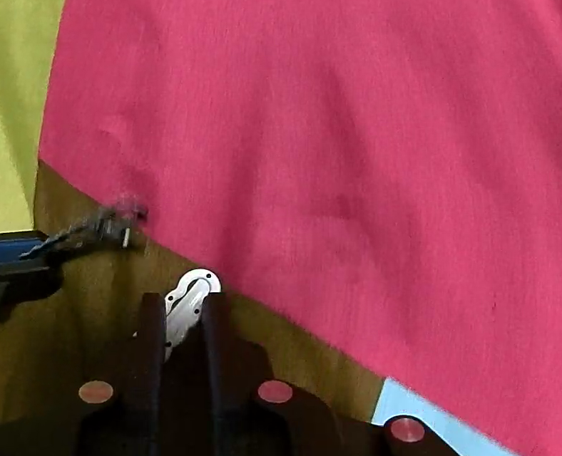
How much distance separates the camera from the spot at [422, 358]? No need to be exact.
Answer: around 10 cm
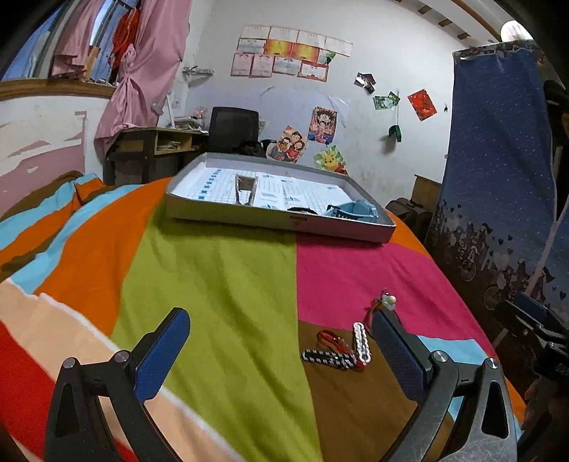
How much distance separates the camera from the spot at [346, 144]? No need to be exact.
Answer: around 195 cm
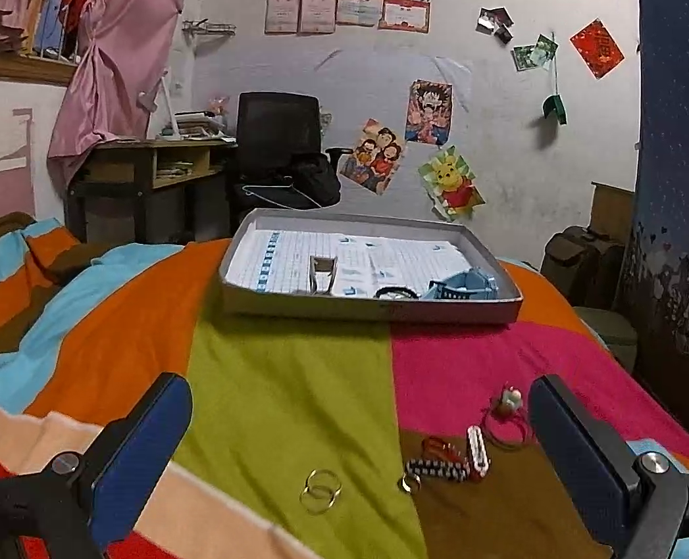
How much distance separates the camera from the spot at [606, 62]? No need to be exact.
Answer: around 192 cm
